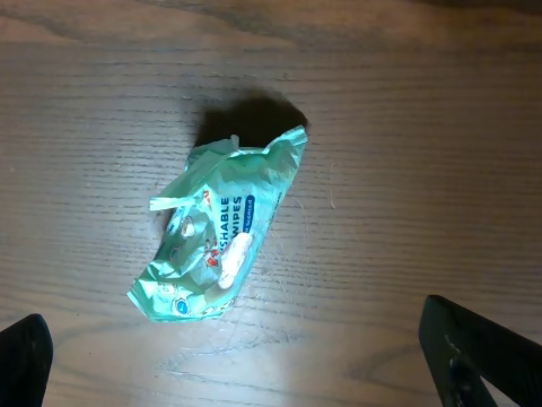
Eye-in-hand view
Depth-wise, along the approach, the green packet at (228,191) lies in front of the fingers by 7.1 centimetres.
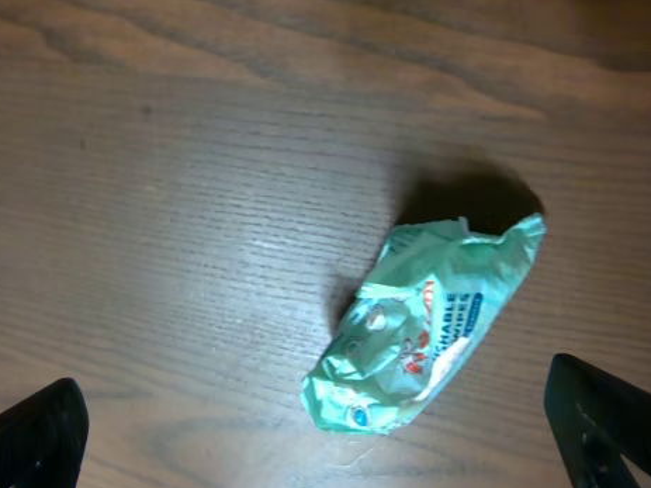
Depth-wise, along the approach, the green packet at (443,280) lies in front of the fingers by 6.5 centimetres.
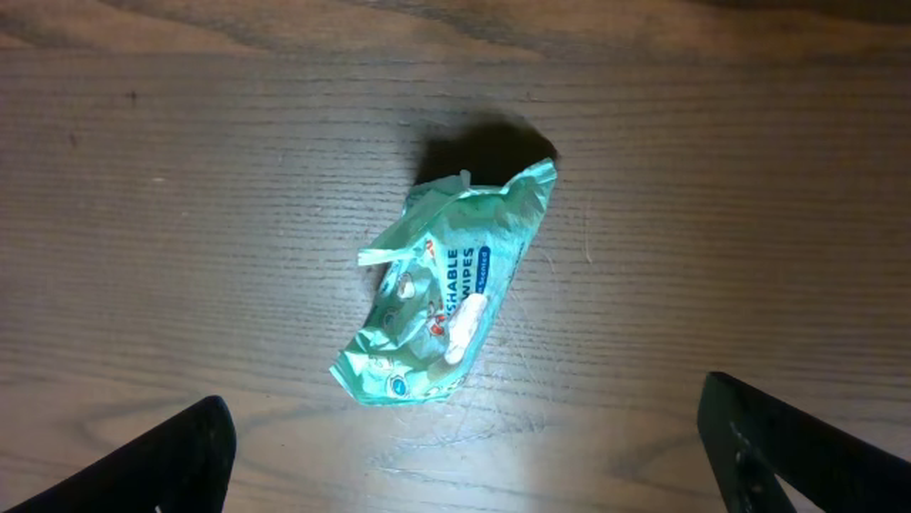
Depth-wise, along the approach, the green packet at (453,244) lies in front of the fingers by 7.0 centimetres.
